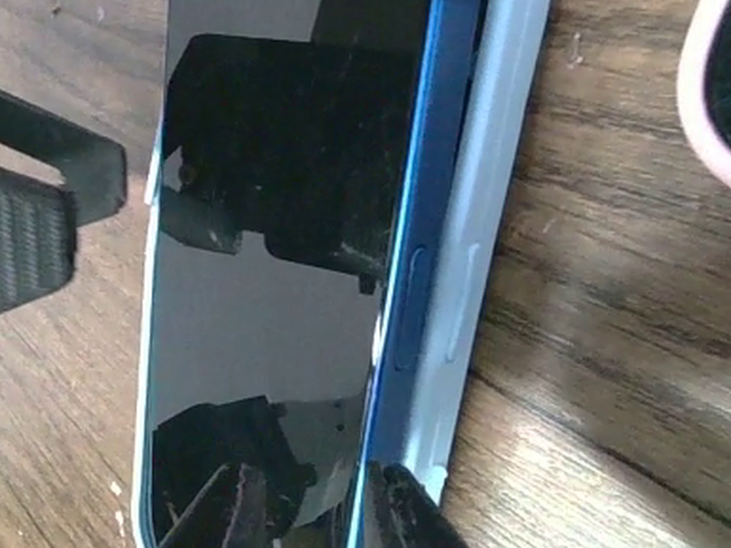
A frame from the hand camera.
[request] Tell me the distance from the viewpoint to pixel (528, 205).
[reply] 10.9 centimetres
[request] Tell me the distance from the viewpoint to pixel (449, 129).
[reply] 9.5 centimetres
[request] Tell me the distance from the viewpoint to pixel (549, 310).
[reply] 10.9 centimetres
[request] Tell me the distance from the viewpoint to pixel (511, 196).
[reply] 11.1 centimetres
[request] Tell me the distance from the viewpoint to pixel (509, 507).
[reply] 11.8 centimetres
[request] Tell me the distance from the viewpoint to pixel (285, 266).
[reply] 11.6 centimetres
